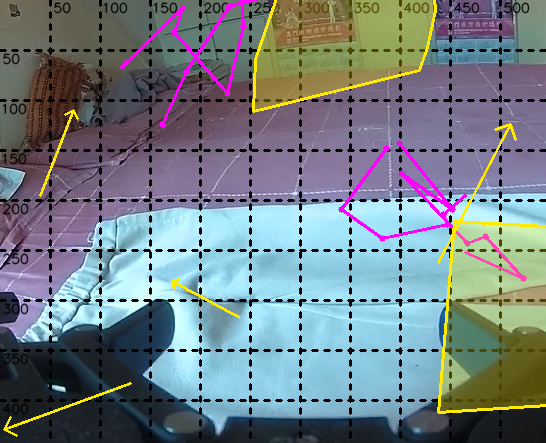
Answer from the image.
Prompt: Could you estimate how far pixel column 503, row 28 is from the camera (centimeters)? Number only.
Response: 154.5

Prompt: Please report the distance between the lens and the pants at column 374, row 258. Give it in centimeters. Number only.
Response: 48.9

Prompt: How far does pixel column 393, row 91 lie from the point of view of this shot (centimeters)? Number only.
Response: 107.0

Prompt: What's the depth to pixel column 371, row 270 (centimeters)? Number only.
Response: 47.1

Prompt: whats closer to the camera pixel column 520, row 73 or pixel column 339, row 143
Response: pixel column 339, row 143

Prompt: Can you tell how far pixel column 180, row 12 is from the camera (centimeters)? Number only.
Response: 186.8

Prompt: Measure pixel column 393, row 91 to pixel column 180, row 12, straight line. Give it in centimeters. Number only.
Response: 133.0

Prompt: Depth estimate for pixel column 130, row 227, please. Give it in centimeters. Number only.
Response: 63.3

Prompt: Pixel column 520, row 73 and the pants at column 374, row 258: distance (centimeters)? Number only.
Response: 100.0

